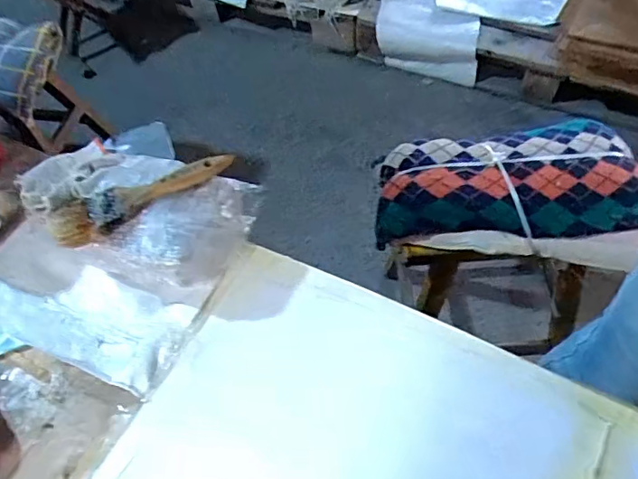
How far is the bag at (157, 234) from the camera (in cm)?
55.4
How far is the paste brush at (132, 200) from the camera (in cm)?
51.0
